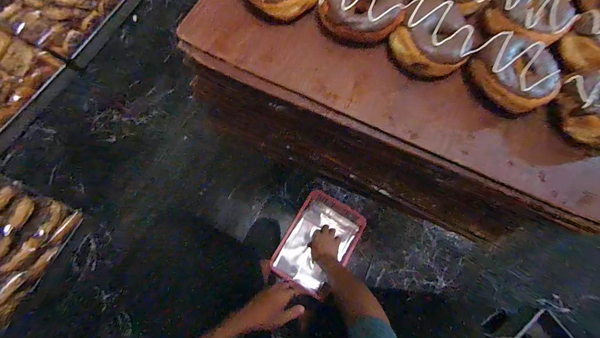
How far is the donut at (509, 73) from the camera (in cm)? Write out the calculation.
Edges: (492, 39), (548, 102)
Physical size ~ 10.4 cm
Apparent size = sqrt((548 - 492)**2 + (102 - 39)**2) = 84 px
Focal length ~ 250 px
Distance from the camera = focal length * physical size / apparent size = 250 * 10.4 / 84 = 31.0 cm
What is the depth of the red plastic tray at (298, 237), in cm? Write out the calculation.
Edges: (342, 203), (294, 283)
Physical size ~ 28.5 cm
Apparent size = sqrt((342 - 294)**2 + (283 - 203)**2) = 93 px
Distance from the camera = focal length * physical size / apparent size = 250 * 28.5 / 93 = 76.6 cm
